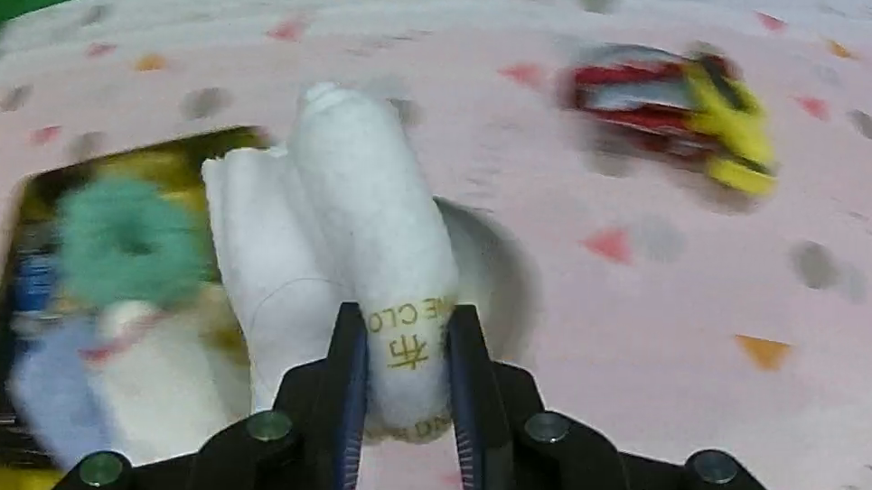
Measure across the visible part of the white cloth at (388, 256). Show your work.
Physical span ≈ 2.6 cm
Endpoints: (340, 273), (448, 235)
Span in pixels = √((448 - 340)² + (273 - 235)²) = 114 px
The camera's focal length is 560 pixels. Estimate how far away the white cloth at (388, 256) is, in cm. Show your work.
Depth = focal length · physical span / span in pixels = 560 · 2.6 / 114 = 12.8 cm
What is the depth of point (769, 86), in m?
0.348
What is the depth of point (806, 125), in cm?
32.2
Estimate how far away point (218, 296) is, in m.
0.263
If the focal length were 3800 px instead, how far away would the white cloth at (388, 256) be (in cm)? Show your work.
Depth = focal length · physical span / span in pixels = 3800 · 2.6 / 114 = 86.7 cm
